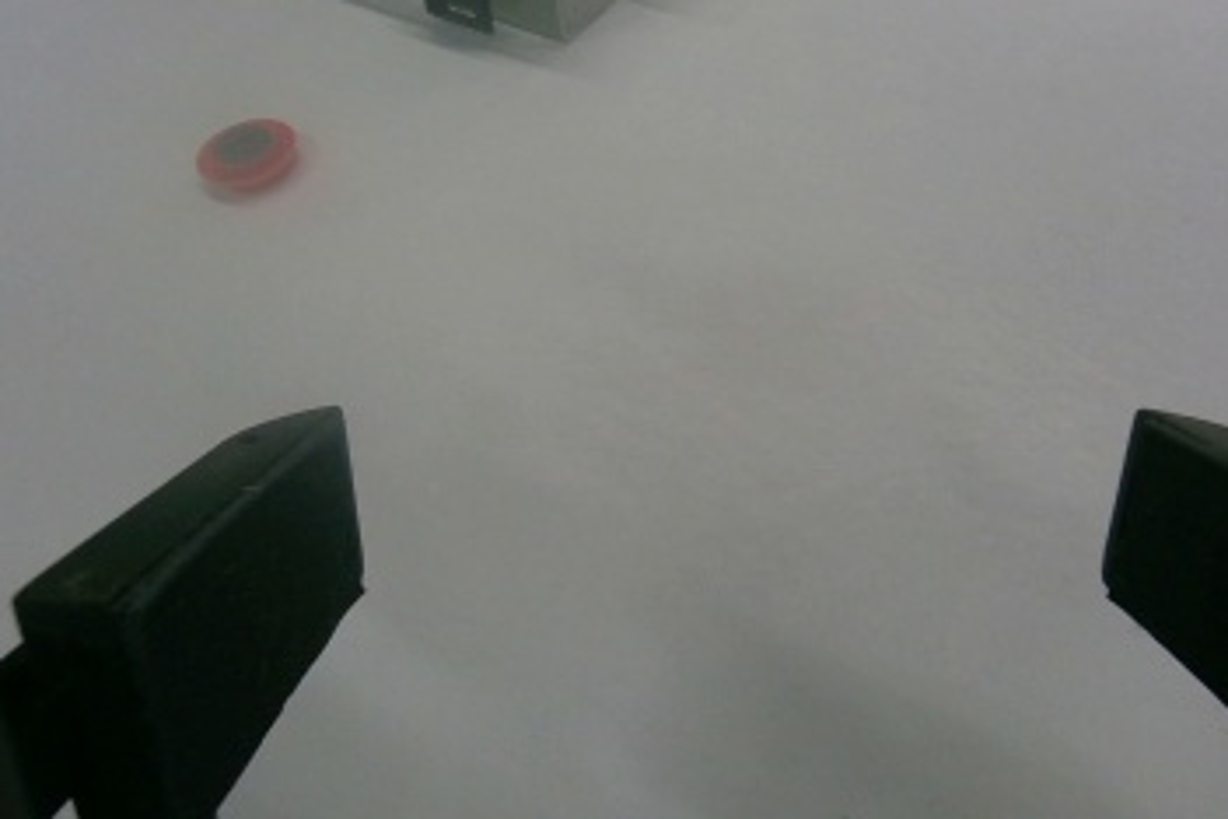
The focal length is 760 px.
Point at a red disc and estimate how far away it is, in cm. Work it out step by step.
Location: (246, 155)
Endpoints: (197, 155), (295, 155)
Apparent size = 295 - 197 = 98 px
Actual size ≈ 3.1 cm
Depth = focal length × actual size / apparent size = 760 × 3.1 / 98 = 24.0 cm
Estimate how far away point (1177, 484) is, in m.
0.081
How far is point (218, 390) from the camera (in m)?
0.187
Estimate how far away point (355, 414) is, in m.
0.181
